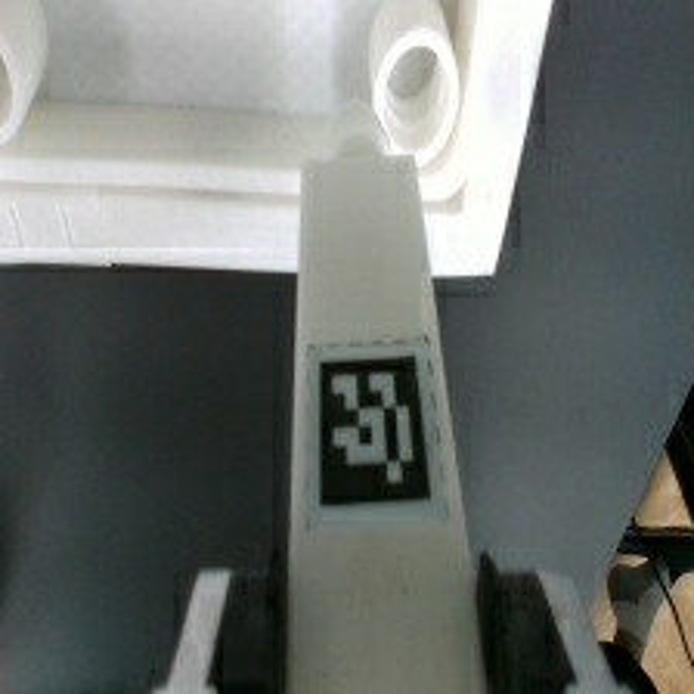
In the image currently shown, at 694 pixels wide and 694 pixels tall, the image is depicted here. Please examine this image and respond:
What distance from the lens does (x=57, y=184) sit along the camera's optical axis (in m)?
0.199

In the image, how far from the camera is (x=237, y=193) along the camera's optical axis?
0.205 meters

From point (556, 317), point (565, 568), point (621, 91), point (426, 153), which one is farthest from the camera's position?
point (565, 568)

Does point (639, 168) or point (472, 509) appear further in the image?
point (472, 509)

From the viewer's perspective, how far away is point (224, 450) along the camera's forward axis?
309 millimetres

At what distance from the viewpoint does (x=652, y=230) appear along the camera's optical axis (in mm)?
258

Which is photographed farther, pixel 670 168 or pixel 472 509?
pixel 472 509

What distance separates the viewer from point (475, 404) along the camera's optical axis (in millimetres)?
305

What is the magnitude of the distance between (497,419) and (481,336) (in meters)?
0.046

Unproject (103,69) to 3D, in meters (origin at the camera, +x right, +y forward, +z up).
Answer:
(-0.105, 0.207, 0.065)

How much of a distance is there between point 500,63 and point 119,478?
0.872 ft

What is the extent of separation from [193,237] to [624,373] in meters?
0.253

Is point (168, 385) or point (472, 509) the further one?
point (472, 509)

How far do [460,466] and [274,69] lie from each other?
0.195 metres

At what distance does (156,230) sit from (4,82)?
63 mm

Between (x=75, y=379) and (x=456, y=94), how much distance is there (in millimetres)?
227

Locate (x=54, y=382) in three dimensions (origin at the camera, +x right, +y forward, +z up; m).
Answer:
(-0.169, 0.279, -0.013)

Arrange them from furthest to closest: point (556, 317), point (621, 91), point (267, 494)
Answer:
point (267, 494)
point (556, 317)
point (621, 91)

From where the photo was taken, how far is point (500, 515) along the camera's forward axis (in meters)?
0.353

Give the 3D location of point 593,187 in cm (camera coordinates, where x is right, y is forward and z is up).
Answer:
(12.1, 24.5, 4.3)

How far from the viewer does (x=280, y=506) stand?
0.334m

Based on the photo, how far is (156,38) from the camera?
203mm

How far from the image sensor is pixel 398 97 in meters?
0.209
